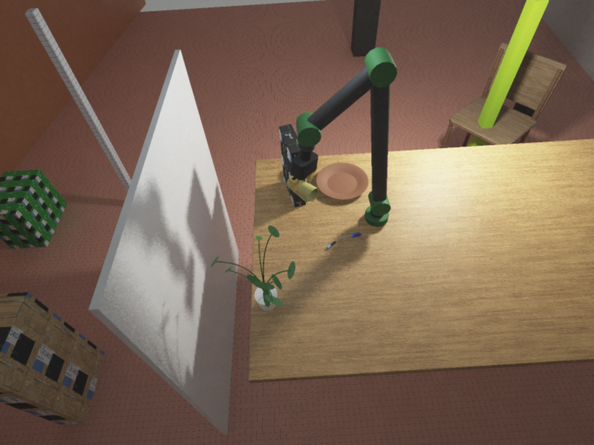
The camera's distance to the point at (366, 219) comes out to 1.56 m.
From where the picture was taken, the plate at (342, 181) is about 1.73 m away.
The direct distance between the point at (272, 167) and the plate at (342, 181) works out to 0.35 m.
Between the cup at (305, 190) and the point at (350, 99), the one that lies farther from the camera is the cup at (305, 190).
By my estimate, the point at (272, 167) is 1.81 m from the camera.
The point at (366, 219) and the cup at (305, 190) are 0.34 m apart.
